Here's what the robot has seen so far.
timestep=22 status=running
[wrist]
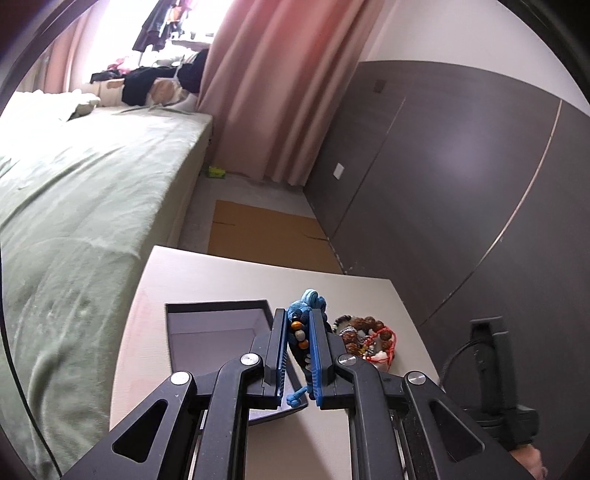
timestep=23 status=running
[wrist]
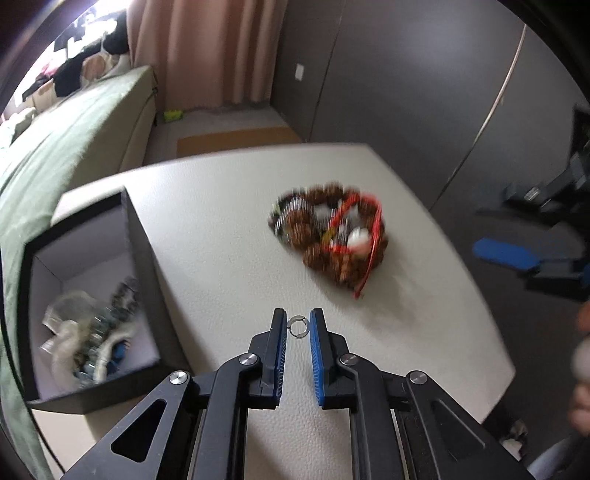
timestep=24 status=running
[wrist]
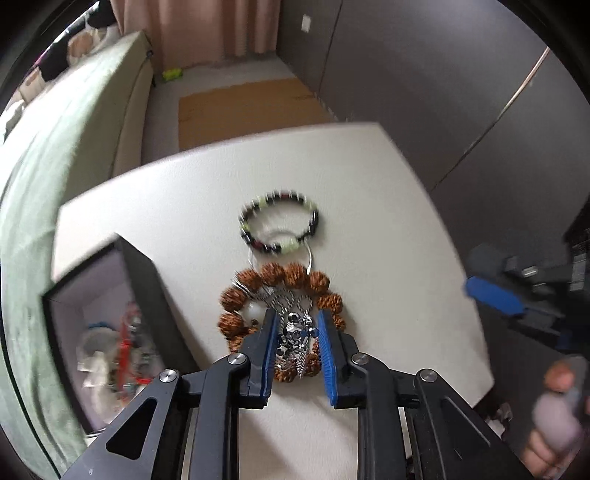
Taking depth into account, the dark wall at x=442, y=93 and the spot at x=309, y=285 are 586 mm apart.
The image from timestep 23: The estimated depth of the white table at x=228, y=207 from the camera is 185 mm.
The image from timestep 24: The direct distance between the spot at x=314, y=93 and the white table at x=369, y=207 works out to 1043 mm.
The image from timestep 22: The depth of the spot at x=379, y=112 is 958 mm.
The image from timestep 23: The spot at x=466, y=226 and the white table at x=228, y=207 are 550 mm apart.
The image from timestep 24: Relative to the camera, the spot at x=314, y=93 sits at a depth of 915 mm.
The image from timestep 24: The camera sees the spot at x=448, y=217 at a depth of 518 mm.
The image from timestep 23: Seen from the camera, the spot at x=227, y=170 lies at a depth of 213 mm.
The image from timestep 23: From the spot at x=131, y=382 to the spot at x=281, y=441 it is 85 mm.
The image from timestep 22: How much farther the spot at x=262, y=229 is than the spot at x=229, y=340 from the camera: 950 mm.
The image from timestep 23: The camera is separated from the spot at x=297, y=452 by 93 mm.
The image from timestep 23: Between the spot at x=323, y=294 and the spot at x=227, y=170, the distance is 156 mm.
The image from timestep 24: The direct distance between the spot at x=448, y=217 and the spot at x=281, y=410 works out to 612 mm.
